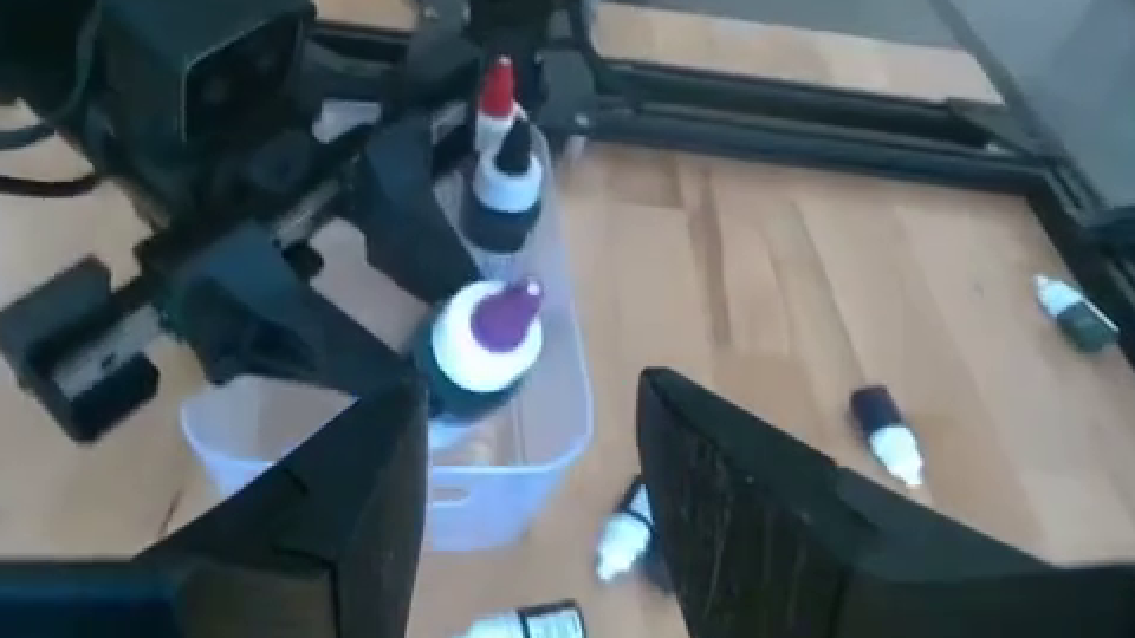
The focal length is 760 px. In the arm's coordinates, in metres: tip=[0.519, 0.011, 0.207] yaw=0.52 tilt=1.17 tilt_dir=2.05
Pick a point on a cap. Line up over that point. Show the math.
Cap: at (504, 313)
Going straight down, the gripper lands: below the image
Offset right in the image ≈ 0.001 m
Offset up in the image ≈ 0.065 m
Image right, in the arm's axes = (cos(yaw), sin(yaw)) = (cos(0.52), sin(0.52)) = (0.868, 0.497)
Image up, in the arm's axes = (-sin(yaw), cos(yaw)) = (-0.497, 0.868)
Move = offset right · image right + offset up · image up = 0.001 · (0.868, 0.497) + 0.065 · (-0.497, 0.868) = (-0.031, 0.057) m
New position = tip + move = (0.519, 0.011) + (-0.031, 0.057) = (0.488, 0.068) m
Length of the move = √((-0.031)² + 0.057²) = 0.065 m
Lined up to begin with (within 0.02 m)? 0.065 ≥ 0.02, so no
